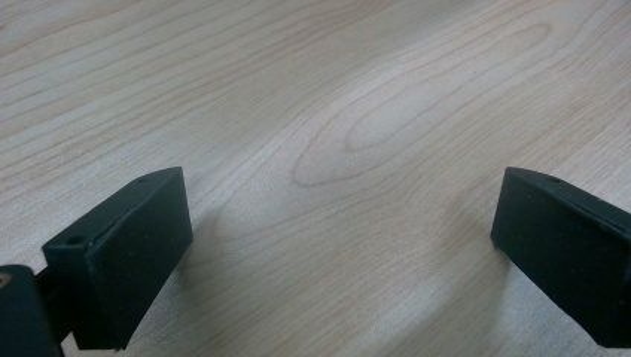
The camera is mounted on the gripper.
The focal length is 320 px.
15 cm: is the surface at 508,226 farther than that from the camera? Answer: No
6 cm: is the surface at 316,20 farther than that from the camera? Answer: Yes
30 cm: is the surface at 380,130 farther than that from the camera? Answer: No
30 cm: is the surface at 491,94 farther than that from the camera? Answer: No
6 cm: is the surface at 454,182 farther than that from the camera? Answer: Yes
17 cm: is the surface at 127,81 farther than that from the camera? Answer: No
